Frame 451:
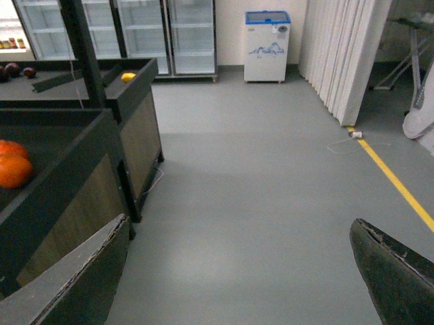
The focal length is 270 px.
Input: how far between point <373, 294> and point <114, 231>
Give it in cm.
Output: 8.6 centimeters
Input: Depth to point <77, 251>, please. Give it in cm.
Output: 7.7 centimeters
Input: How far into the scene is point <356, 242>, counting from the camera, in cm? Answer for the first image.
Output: 9.5 centimeters
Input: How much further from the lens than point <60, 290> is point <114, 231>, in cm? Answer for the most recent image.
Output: 2.2 centimeters
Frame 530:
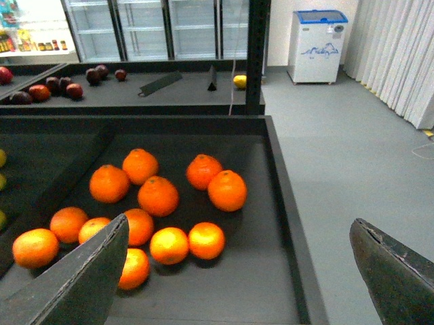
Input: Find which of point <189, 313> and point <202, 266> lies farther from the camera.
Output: point <202, 266>
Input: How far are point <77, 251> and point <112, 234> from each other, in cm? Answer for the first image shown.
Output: 1.1 centimeters
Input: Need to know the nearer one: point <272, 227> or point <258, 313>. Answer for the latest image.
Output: point <258, 313>
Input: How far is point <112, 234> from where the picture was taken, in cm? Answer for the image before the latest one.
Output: 8.4 centimeters
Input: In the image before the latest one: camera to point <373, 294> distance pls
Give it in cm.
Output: 8.6 centimeters
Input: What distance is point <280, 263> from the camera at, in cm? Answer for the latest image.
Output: 52.6 centimeters
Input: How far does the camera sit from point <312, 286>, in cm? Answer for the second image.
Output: 42.3 centimeters
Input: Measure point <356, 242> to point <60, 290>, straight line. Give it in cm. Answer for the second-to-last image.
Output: 9.2 centimeters
